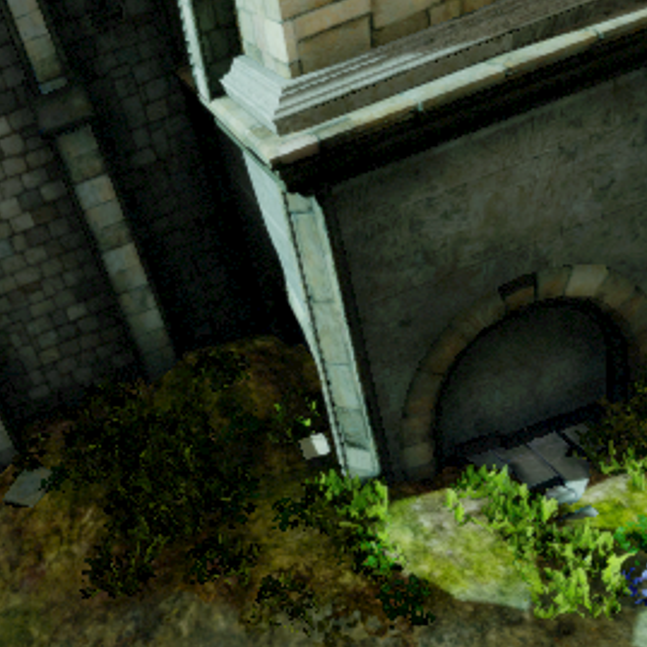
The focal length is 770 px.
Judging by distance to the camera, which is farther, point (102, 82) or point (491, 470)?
point (102, 82)

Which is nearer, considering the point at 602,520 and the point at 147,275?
the point at 602,520

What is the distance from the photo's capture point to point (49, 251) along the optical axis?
40.9 feet

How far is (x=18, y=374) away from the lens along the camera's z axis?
13039 millimetres

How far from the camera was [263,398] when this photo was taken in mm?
11895

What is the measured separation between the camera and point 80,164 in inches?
451

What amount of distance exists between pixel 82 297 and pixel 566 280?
756 cm

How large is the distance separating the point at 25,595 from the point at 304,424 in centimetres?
484

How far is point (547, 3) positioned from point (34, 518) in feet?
31.1

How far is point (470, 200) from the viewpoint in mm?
9044

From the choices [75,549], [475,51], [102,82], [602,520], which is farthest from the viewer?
[102,82]

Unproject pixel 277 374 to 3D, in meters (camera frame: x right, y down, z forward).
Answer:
(-0.84, 0.85, 12.58)

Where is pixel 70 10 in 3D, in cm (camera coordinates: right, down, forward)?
(-379, -457, 1128)

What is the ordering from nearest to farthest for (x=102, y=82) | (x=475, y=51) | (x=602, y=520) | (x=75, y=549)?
(x=475, y=51) → (x=602, y=520) → (x=75, y=549) → (x=102, y=82)

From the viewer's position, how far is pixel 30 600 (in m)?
10.2

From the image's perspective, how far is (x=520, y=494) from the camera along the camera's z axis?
1006 centimetres

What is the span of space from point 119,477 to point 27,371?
300cm

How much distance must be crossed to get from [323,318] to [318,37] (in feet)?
9.75

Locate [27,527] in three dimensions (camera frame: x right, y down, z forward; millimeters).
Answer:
(-4664, 3215, 11197)

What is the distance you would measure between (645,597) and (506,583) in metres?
1.38

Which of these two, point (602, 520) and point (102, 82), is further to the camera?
point (102, 82)

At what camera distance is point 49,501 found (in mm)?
11505

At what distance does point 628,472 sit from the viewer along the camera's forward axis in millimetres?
10218
